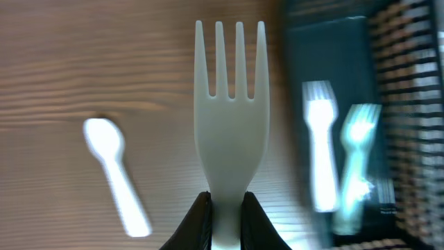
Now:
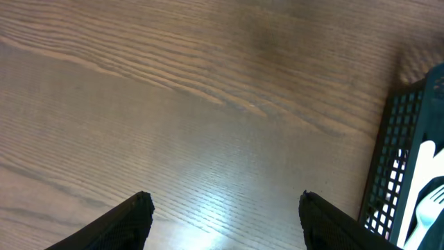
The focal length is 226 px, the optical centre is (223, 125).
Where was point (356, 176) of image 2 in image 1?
[279, 128]
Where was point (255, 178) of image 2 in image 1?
[184, 173]
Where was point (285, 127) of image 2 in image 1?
[190, 110]
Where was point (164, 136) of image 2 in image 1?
[78, 171]
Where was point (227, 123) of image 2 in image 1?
[133, 131]
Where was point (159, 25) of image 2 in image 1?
[17, 59]
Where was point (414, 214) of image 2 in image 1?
[345, 142]
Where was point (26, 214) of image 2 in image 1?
out of view
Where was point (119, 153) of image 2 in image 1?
[41, 209]
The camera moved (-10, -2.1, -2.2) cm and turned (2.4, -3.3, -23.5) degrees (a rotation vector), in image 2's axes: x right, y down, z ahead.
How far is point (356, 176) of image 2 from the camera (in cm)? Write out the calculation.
Match in image 1: (279, 128)
Lens distortion: small
Corrected for the turn = (279, 128) rotated by (-2.4, 3.3, 23.5) degrees = (285, 163)
Disparity in x = 285 - 356 = -71 px
Pixels from centre = 285 - 223 = 62 px
Depth = (focal length * move right - pixels from centre * move ahead) / disparity = (226 * (-10) - 62 * (-2.2)) / (-71) = (-2260 - (-136.4)) / (-71) = -2123.6 / (-71) = 29.9 cm
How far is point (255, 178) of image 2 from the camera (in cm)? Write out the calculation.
Match in image 1: (184, 173)
Lens distortion: small
Corrected for the turn = (184, 173) rotated by (-2.4, 3.3, 23.5) degrees = (179, 165)
Disparity in x = 179 - 255 = -76 px
Pixels from centre = 179 - 223 = -44 px
Depth = (focal length * move right - pixels from centre * move ahead) / disparity = (226 * (-10) - (-44) * (-2.2)) / (-76) = (-2260 - 96.8) / (-76) = -2356.8 / (-76) = 31.0 cm
